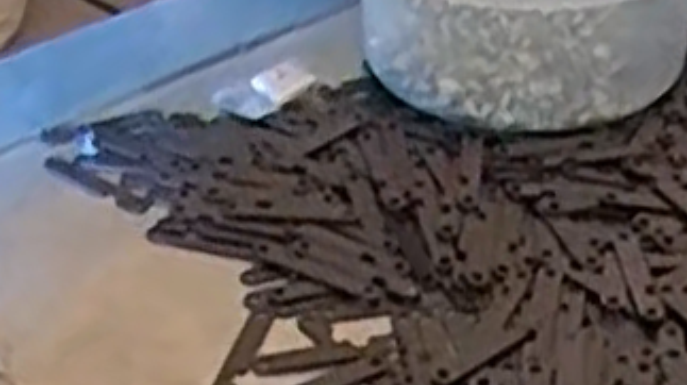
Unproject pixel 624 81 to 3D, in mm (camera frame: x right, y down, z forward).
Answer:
(119, -47, 603)

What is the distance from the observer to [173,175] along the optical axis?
22.14 inches

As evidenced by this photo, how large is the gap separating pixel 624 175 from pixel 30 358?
0.774 feet

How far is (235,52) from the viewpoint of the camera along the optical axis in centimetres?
63.8

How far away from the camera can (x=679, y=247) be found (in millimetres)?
515

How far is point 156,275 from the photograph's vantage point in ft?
1.700

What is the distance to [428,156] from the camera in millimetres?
568

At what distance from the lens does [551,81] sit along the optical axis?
59.8 centimetres

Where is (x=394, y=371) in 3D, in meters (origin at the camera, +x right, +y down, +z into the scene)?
(0.017, 0.060, 0.475)

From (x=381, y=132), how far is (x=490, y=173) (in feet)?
0.169

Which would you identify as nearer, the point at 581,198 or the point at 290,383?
the point at 290,383

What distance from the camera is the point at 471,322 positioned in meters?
0.495

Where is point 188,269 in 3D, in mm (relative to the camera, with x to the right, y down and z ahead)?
(-57, 28, 521)

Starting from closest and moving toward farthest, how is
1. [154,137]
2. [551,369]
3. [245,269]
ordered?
1. [551,369]
2. [245,269]
3. [154,137]

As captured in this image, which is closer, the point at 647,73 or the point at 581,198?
the point at 581,198

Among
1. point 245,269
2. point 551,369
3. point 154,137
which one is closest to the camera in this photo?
point 551,369

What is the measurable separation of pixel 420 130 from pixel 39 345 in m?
0.186

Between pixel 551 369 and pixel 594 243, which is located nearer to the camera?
pixel 551 369

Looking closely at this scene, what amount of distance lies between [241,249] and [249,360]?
59 mm

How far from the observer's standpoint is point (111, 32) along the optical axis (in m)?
0.582

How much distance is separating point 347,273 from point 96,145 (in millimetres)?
131

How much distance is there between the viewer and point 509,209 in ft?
1.772

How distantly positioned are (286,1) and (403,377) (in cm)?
22.6
